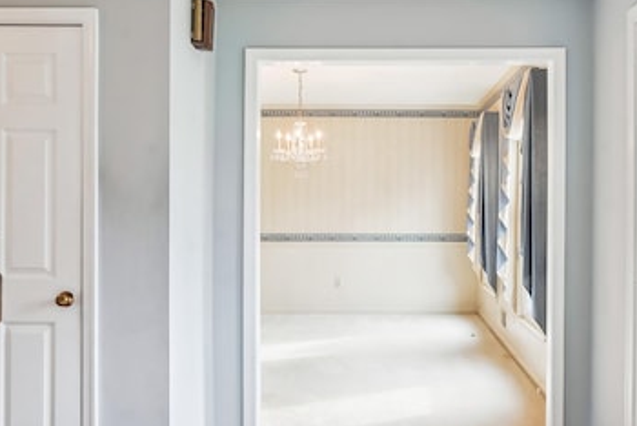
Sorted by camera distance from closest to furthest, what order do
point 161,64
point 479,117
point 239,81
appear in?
point 161,64, point 239,81, point 479,117

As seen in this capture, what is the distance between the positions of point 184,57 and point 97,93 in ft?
1.39

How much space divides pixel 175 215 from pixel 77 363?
735 mm

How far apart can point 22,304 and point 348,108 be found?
529 cm

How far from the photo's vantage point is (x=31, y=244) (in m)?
2.80

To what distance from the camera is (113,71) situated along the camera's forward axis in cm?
278

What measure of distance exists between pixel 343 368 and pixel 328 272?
2.61 meters

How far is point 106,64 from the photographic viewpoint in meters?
2.78

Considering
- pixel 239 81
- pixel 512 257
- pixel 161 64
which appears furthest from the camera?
pixel 512 257

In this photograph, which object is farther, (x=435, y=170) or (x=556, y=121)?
(x=435, y=170)

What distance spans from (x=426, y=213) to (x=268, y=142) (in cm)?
211

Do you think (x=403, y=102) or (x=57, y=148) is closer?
(x=57, y=148)

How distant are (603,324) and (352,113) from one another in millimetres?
4938

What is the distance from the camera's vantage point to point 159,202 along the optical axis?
109 inches

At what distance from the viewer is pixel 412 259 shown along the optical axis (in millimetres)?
7563

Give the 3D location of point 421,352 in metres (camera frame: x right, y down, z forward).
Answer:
(0.94, 1.27, 5.62)

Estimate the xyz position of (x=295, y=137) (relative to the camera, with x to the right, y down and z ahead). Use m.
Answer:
(-0.22, -0.78, 6.52)

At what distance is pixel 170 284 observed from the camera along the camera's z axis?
279 cm

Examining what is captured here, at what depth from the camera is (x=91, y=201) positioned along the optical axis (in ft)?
9.09

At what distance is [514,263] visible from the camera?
4715 millimetres

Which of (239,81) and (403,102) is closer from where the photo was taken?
(239,81)

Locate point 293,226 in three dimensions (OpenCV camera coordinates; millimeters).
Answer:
(-277, 165, 7744)

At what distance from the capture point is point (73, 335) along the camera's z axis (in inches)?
110
